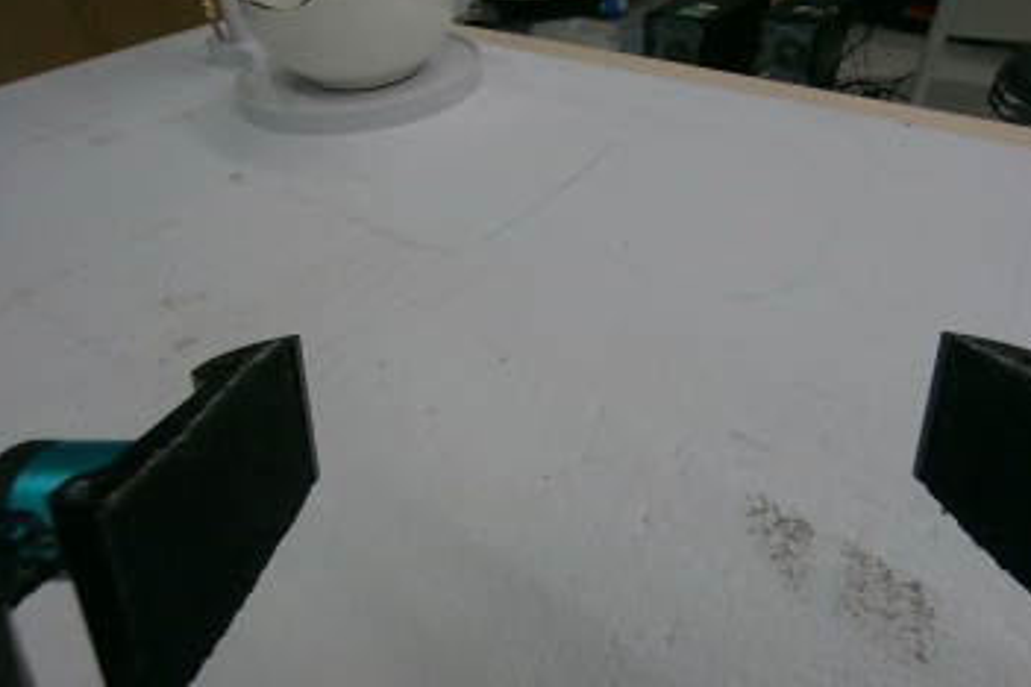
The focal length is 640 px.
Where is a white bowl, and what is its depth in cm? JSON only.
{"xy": [356, 36], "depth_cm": 36.7}
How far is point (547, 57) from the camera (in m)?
0.48
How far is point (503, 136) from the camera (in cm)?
37.7
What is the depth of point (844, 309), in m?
0.24
